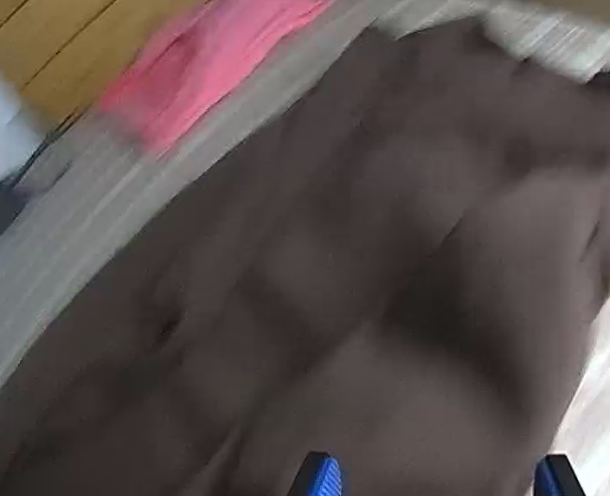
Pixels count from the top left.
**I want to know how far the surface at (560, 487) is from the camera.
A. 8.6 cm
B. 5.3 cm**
A

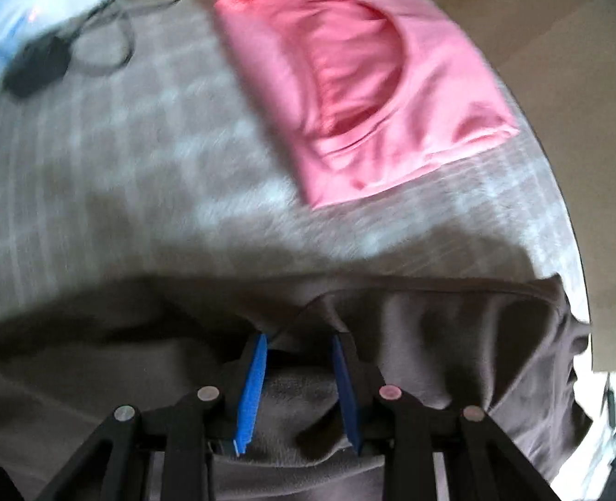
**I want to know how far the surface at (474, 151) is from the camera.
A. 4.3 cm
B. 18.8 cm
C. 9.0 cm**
B

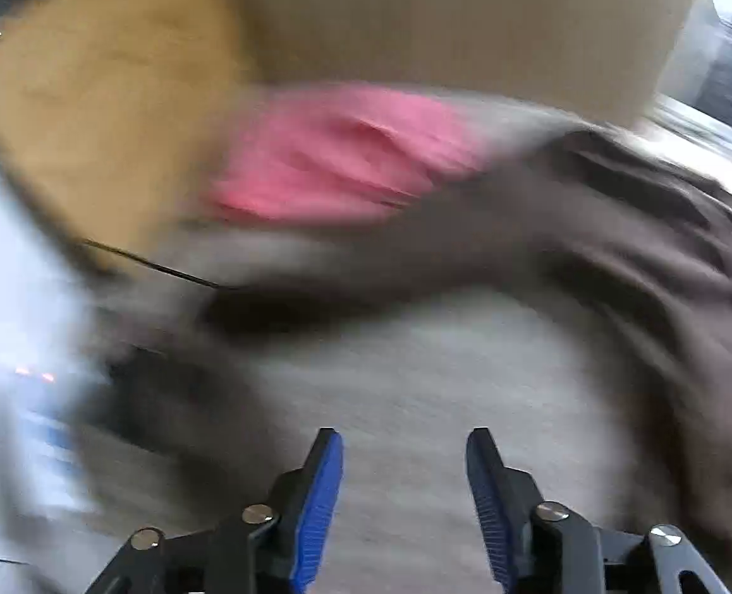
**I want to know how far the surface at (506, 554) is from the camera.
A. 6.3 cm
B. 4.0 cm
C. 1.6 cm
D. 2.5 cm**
A

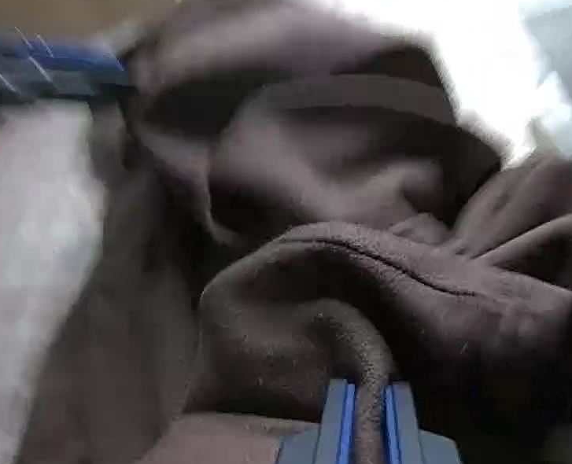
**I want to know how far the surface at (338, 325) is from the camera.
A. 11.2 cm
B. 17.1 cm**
A

